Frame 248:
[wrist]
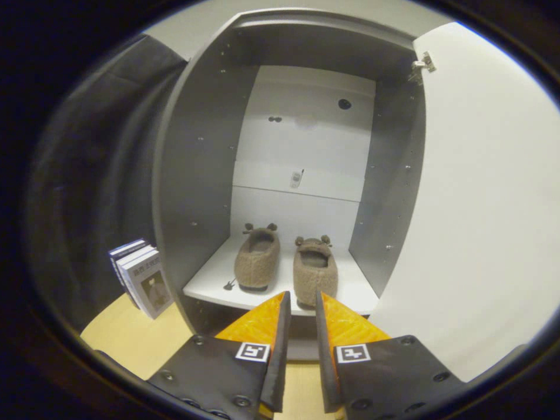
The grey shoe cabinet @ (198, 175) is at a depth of 300 mm.
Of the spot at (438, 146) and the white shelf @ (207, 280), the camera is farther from the white shelf @ (207, 280).
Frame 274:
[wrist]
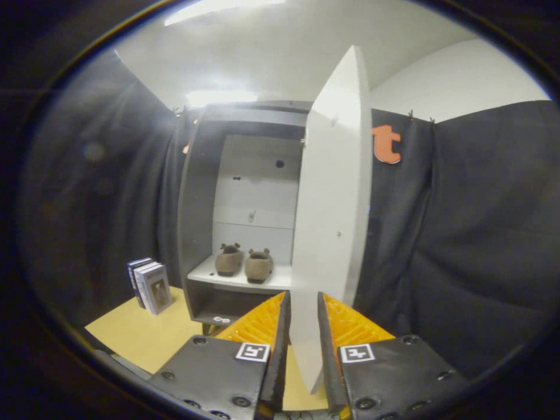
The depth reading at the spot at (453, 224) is 579 mm.
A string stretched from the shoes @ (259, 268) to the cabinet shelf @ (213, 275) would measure 147 mm.
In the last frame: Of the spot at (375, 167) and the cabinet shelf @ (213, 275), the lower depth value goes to the cabinet shelf @ (213, 275).
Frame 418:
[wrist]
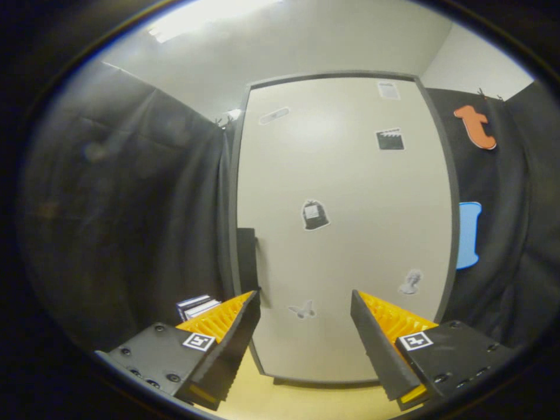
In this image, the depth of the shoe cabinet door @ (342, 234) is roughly 235 mm.
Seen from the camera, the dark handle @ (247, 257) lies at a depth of 261 mm.
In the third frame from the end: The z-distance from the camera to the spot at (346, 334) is 76 mm.
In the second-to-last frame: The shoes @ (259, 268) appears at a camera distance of 526 mm.
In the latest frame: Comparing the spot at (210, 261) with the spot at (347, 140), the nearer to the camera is the spot at (347, 140).
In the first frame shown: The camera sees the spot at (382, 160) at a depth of 353 mm.
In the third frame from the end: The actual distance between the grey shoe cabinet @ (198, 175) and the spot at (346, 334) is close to 314 mm.
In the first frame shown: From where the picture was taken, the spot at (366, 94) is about 418 mm away.
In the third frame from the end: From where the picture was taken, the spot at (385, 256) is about 280 mm away.
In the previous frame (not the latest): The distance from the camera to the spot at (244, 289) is 764 mm.
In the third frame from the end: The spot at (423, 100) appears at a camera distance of 181 mm.
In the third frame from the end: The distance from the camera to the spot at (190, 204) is 285 mm.
